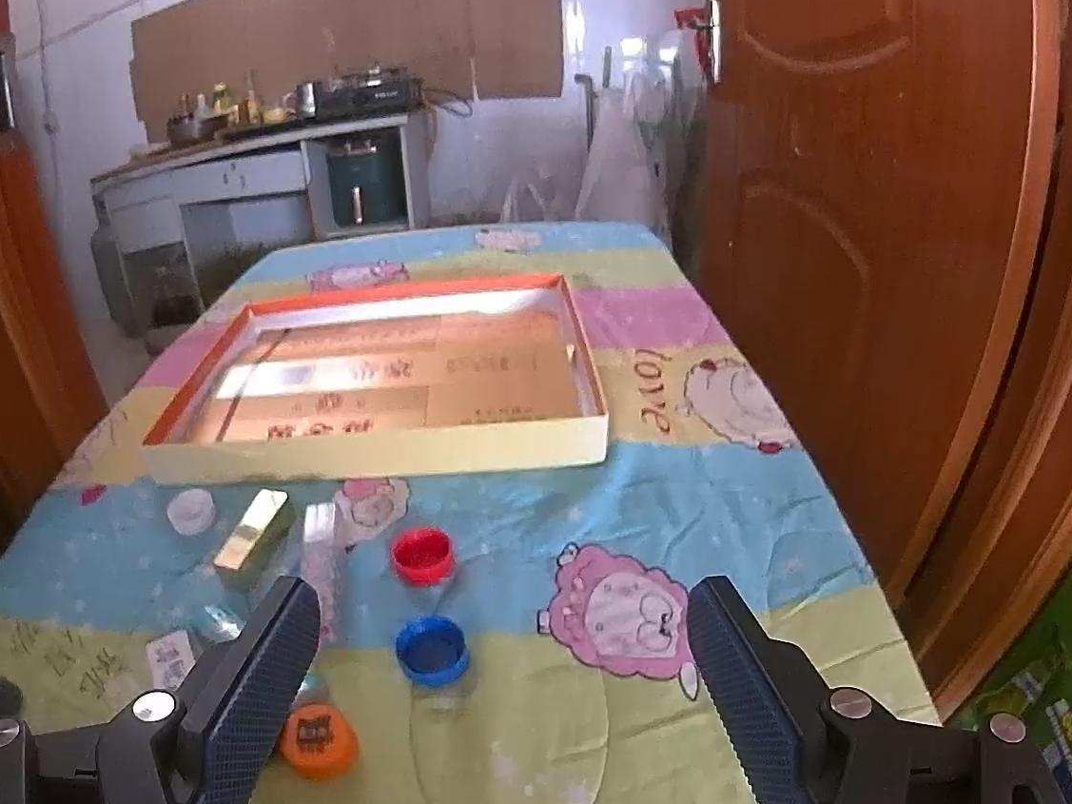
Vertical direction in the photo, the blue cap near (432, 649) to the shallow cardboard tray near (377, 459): up.
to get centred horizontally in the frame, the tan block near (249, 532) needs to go right.
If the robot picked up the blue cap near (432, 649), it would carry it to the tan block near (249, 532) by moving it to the left in the frame.
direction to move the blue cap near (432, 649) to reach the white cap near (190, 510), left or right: left
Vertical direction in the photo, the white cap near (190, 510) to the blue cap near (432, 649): down.
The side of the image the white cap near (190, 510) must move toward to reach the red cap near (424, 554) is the right.
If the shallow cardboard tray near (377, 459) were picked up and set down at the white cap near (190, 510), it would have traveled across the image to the left.
